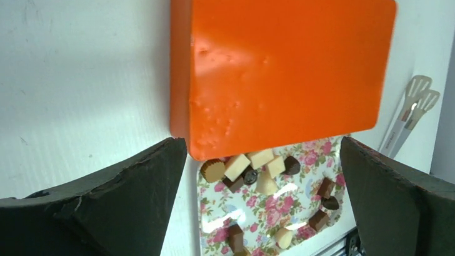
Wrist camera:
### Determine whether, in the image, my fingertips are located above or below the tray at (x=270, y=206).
above

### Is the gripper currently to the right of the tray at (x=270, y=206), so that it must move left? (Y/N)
N

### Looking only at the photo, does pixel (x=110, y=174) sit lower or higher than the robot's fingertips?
lower

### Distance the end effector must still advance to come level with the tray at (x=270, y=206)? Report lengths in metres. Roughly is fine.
0.08 m

